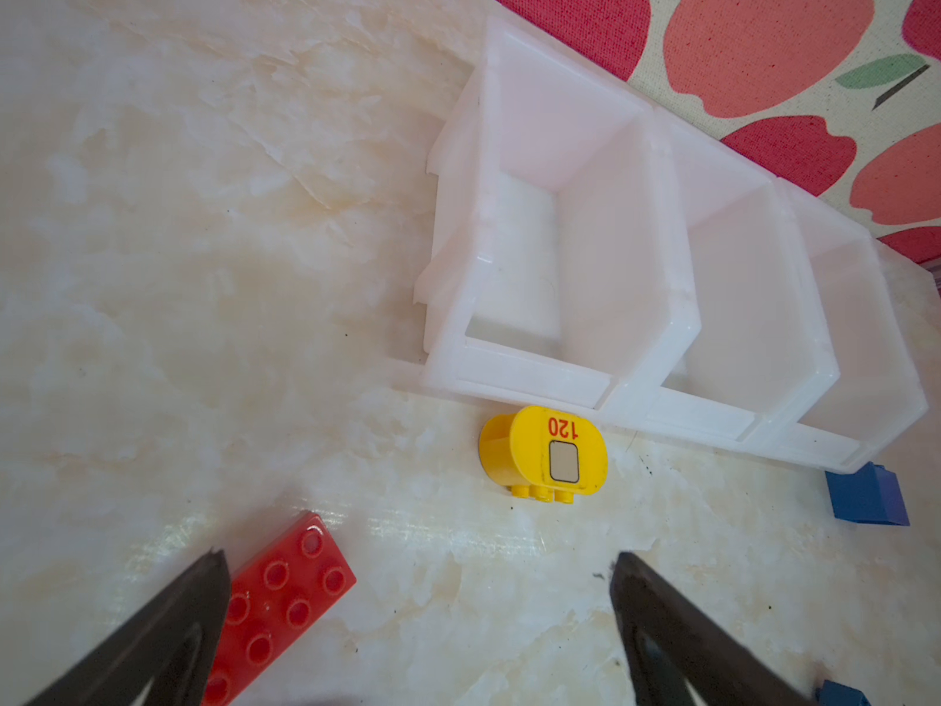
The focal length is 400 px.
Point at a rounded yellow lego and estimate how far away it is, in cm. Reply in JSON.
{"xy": [542, 449], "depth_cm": 20.3}
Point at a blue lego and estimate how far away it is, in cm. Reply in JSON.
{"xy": [868, 501], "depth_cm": 31.6}
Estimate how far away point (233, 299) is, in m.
0.20
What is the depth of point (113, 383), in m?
0.17
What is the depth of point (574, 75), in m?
0.23
